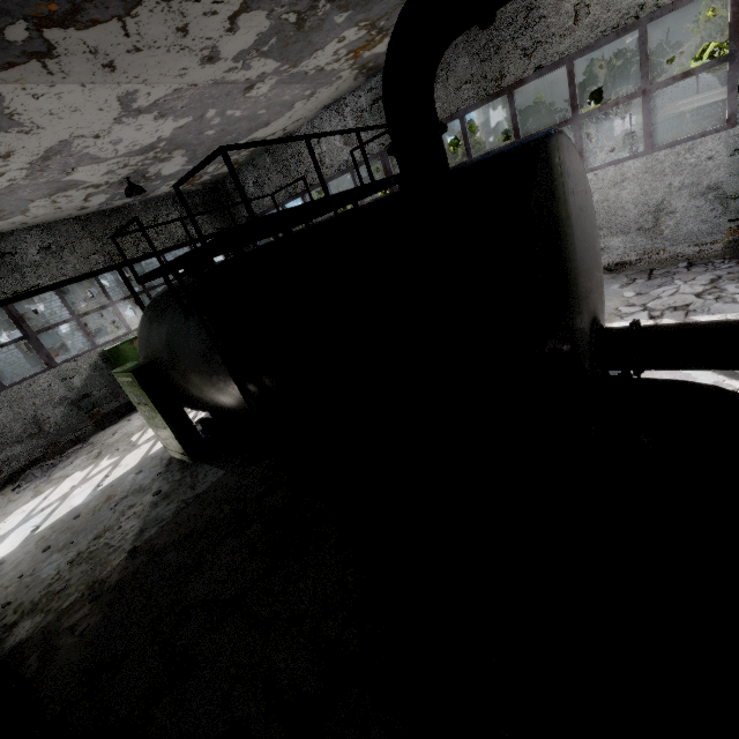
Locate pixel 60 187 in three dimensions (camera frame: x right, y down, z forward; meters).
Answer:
(-8.19, -4.82, 9.80)

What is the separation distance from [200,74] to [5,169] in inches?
182

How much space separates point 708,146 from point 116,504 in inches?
576

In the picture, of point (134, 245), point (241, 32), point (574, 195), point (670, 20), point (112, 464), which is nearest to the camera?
point (574, 195)

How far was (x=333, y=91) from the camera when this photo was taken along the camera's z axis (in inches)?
418

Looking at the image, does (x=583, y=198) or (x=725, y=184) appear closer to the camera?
(x=583, y=198)

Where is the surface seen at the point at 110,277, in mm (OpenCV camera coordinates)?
(-23656, -8377, 33719)

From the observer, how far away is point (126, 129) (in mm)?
7988

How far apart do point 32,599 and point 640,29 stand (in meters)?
15.3

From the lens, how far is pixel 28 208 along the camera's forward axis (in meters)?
10.4

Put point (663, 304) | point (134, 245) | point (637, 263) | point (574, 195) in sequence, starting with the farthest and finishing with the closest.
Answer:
point (134, 245), point (637, 263), point (663, 304), point (574, 195)

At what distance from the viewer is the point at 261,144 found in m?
4.10

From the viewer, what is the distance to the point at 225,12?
18.0 ft

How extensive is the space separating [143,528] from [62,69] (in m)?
7.42

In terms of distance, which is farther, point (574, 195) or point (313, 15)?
point (313, 15)

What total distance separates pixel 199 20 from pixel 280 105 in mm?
5091

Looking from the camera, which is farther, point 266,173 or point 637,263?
point 266,173

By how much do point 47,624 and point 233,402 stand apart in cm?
411

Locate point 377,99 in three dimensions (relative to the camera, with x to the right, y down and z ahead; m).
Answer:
(0.22, -7.94, 10.88)

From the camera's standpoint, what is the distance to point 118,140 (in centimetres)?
834

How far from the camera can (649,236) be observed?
8.94m

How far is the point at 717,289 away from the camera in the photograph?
7.11 metres

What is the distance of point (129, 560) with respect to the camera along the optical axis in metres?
6.10
